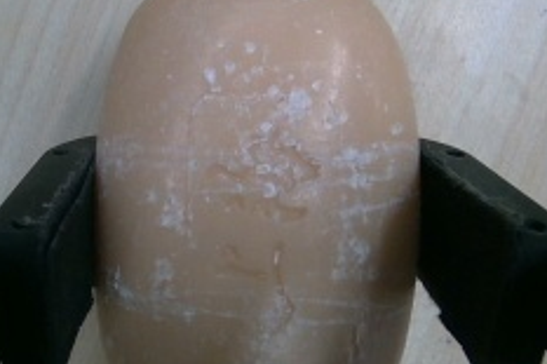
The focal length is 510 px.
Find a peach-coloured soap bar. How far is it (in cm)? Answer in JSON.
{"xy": [257, 153], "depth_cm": 7.5}
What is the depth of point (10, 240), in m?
0.07
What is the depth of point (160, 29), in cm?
8.3
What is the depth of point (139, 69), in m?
0.08
